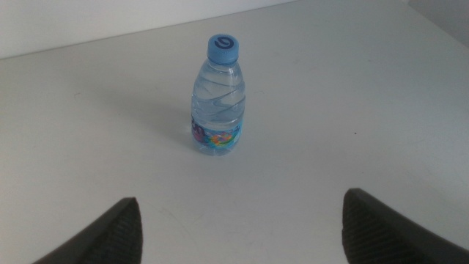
**Question:** Suppose the right arm holds the blue cap at column 223, row 45 and the left arm holds the bottle at column 218, row 98, each across its width. Which arm has its fingers farther apart, right arm or left arm?
**Answer:** Left arm.

**Question:** Trimming the picture strip by strip from its top, does the bottle at column 218, row 98 survive longer than the blue cap at column 223, row 45?
**Answer:** Yes.

